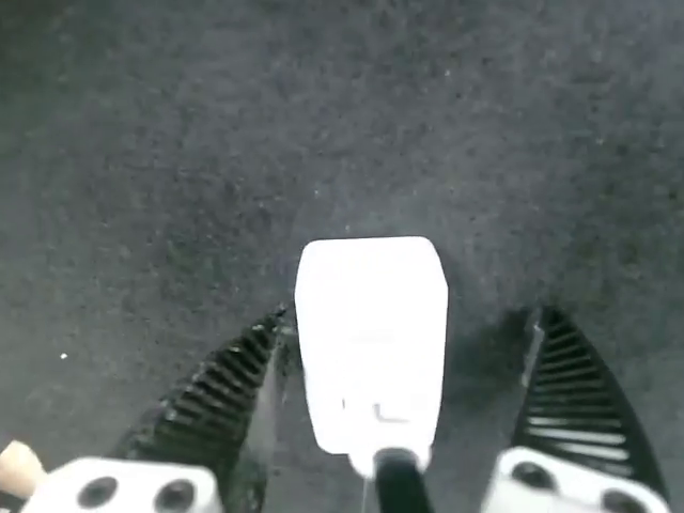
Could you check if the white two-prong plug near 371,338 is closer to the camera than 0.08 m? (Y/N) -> N
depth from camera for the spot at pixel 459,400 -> 0.144 m
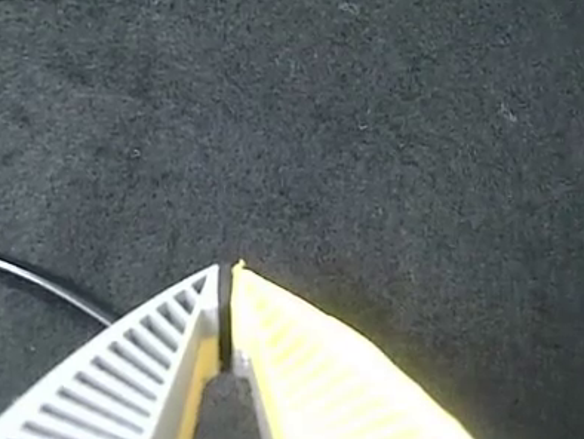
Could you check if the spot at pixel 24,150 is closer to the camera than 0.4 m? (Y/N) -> Y
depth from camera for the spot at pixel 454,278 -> 0.191 m
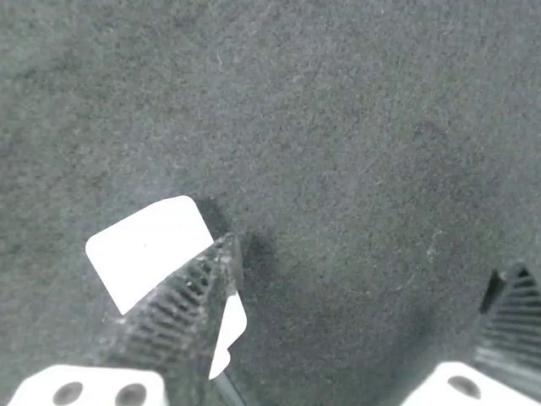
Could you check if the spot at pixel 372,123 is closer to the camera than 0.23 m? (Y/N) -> Y
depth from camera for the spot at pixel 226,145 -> 0.128 m
